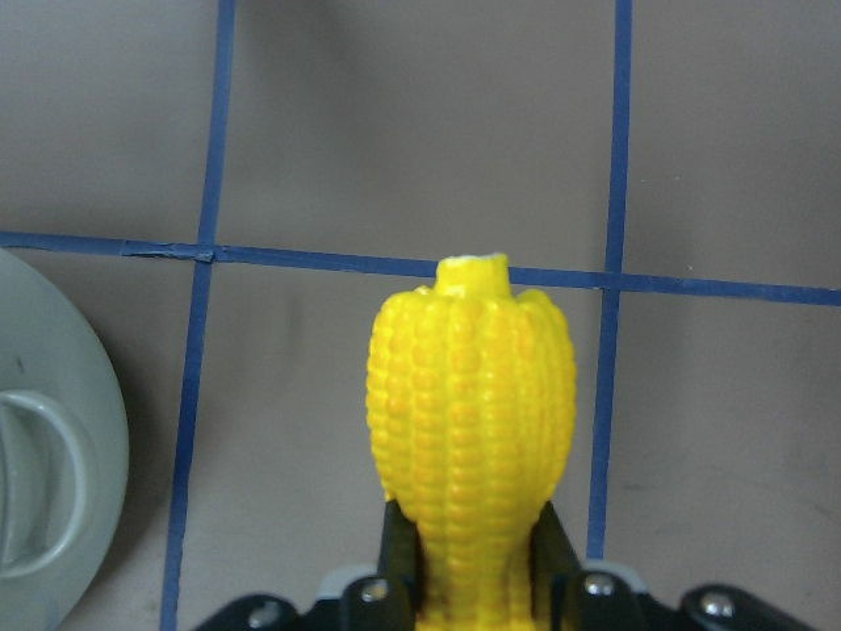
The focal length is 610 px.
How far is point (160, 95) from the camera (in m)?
0.37
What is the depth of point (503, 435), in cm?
12.6
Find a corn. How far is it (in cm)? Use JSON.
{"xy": [471, 397], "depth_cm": 12.5}
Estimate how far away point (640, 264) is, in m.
0.36
